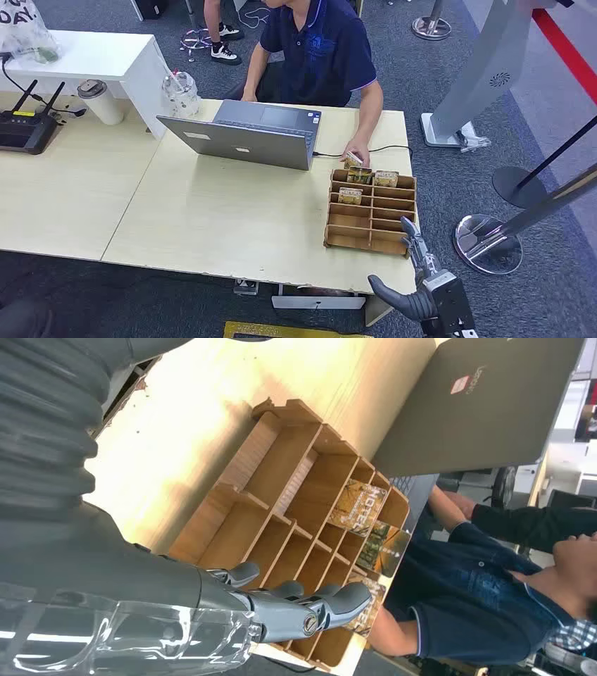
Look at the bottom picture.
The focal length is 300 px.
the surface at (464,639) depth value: 0.603 m
